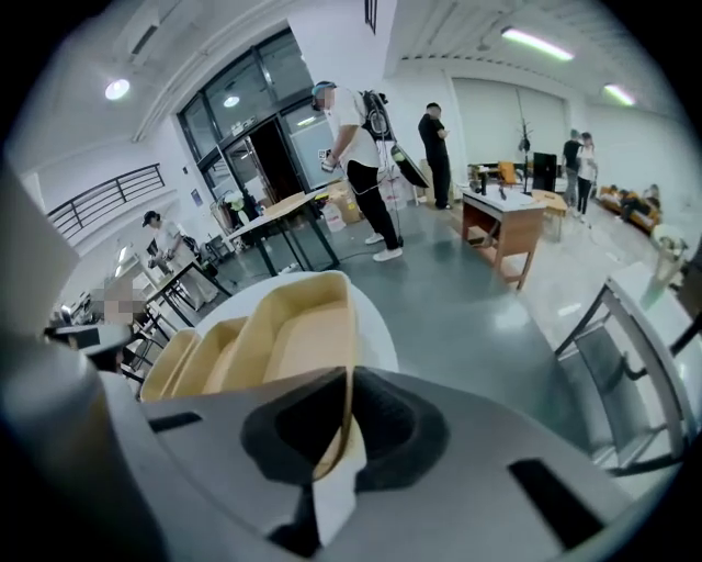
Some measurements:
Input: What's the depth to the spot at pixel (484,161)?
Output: 237.7cm.
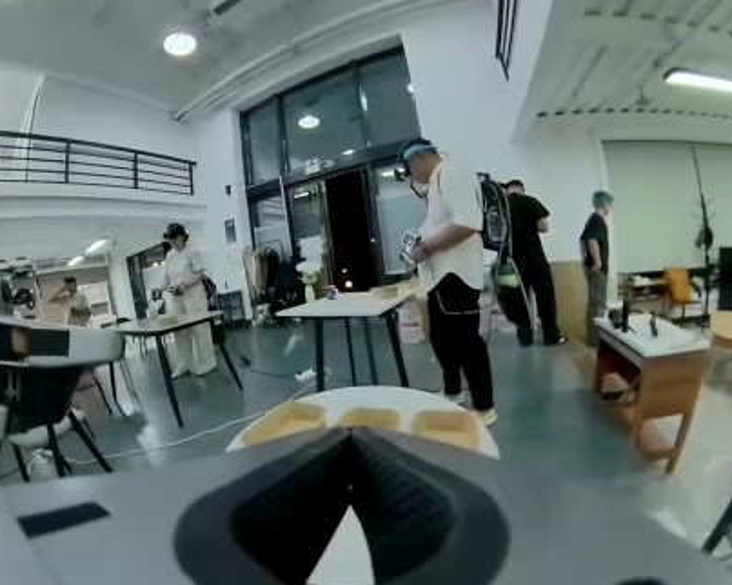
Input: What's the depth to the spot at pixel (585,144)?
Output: 279.1cm.
